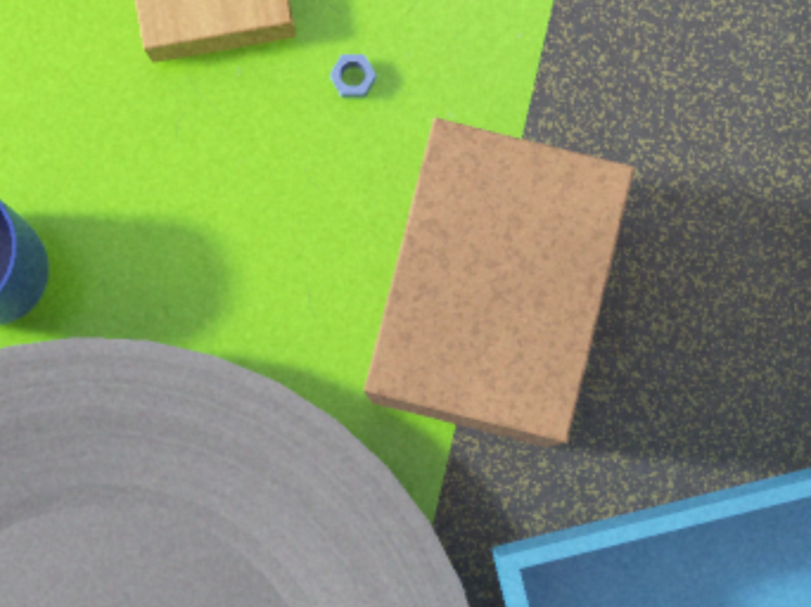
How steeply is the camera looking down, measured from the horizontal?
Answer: 83°
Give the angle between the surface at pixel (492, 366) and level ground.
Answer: 0°
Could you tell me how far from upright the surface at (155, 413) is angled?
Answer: 72°
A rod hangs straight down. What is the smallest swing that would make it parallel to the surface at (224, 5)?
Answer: 90°
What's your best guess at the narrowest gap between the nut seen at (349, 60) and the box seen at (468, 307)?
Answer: 1.3 inches
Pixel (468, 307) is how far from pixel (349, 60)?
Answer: 4.5 inches
